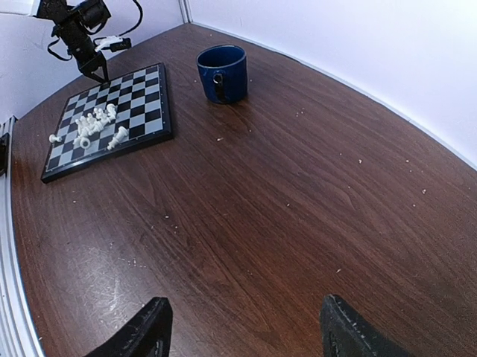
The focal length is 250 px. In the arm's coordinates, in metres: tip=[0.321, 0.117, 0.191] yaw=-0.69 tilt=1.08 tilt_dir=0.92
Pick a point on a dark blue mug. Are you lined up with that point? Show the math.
Dark blue mug: at (219, 68)
Spot straight below the gripper: (258, 332)
Gap right in the image: about -0.044 m
Gap up in the image: about 0.366 m
Image right, in the arm's axes = (cos(yaw), sin(yaw)) = (cos(-0.69), sin(-0.69)) = (0.771, -0.637)
Image up, in the arm's axes = (-sin(yaw), cos(yaw)) = (0.637, 0.771)
Move = gap right * image right + gap up * image up = -0.044 * (0.771, -0.637) + 0.366 * (0.637, 0.771) = (0.199, 0.310) m
Goal = tip + move = (0.321, 0.117) + (0.199, 0.310) = (0.520, 0.427) m
Distance to move = sqrt(0.199^2 + 0.310^2) = 0.368 m
Lined up (within 0.02 m)? 0.368 >= 0.02, so no
